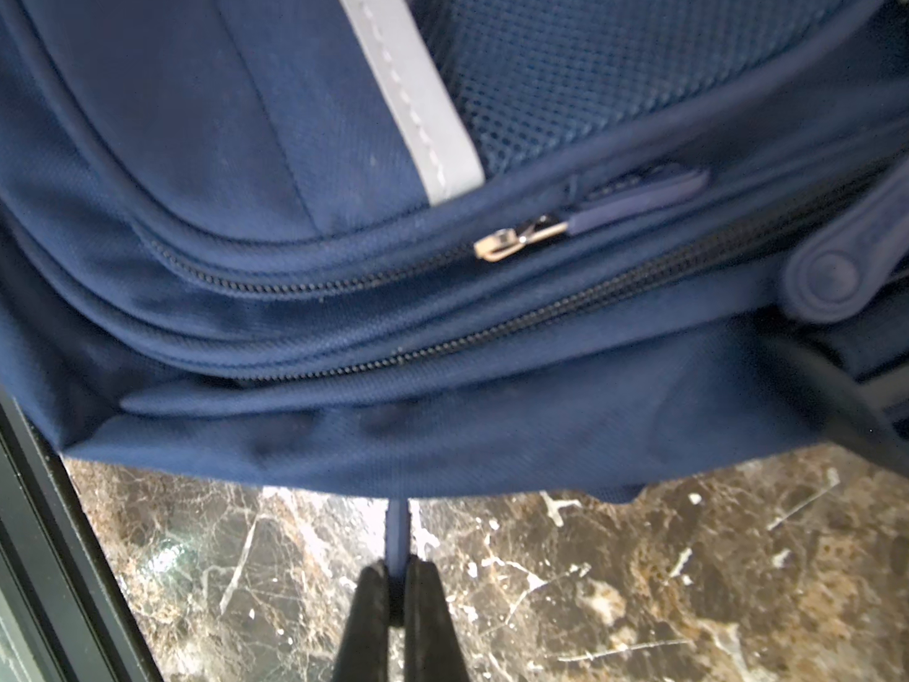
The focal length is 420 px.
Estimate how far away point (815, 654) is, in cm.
13.0
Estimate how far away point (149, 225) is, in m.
0.087
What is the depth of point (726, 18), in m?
0.071
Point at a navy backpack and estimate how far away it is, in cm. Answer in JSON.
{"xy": [345, 236], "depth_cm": 7.4}
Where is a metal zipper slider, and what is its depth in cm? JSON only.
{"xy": [506, 241], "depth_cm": 7.7}
